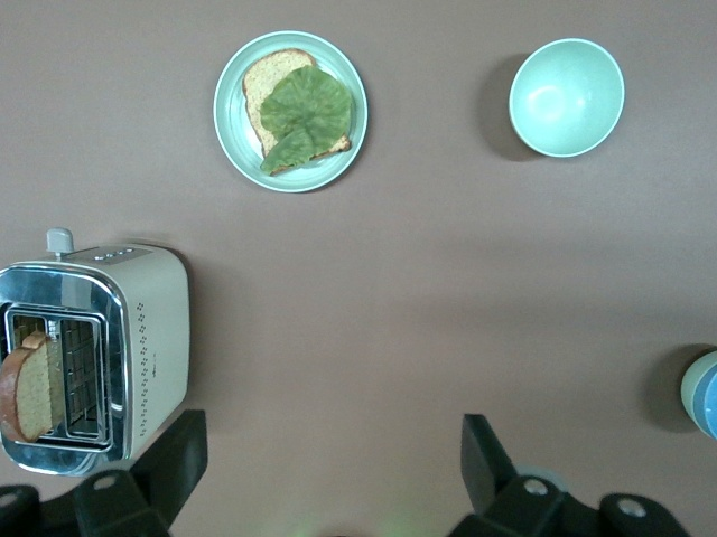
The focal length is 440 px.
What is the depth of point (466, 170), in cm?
58.6
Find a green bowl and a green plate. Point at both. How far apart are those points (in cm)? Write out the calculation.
Green bowl: pixel (566, 101), depth: about 55.3 cm
Green plate: pixel (238, 139), depth: about 57.5 cm
Gap in the image plane: about 42.9 cm
Depth gap = 57.5 - 55.3 = 2.2 cm
Straight-line distance = sqrt(gap in the image plane^2 + depth gap^2) = sqrt(42.9^2 + 2.2^2) = 43.0 cm
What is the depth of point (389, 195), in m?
0.597
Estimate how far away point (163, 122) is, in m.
0.586
